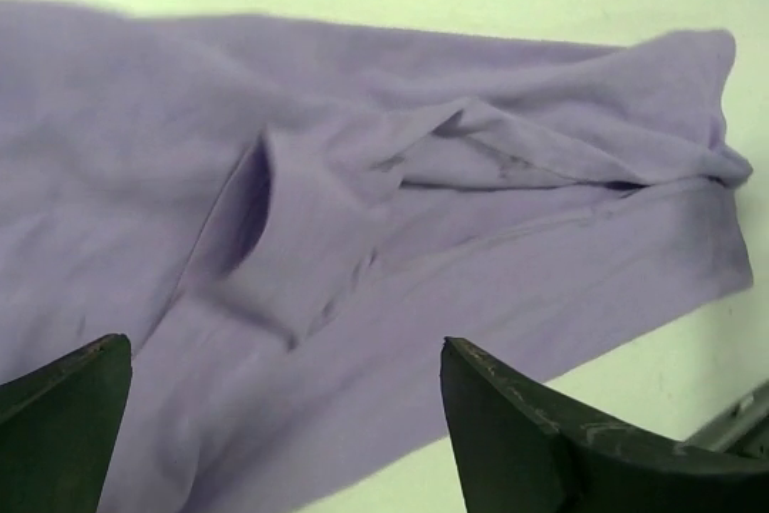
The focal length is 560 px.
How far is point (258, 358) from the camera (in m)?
0.242
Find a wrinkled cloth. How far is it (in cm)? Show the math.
Location: (289, 203)
Endpoints: (284, 512), (310, 21)
Size in the image = √((310 - 284)² + (512 - 21)²) = 492 px
True size ≈ 22.4 cm
Depth = focal length × true size / size in the image = 560 × 22.4 / 492 = 25.5 cm
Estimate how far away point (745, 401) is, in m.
0.511
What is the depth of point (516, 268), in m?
0.333
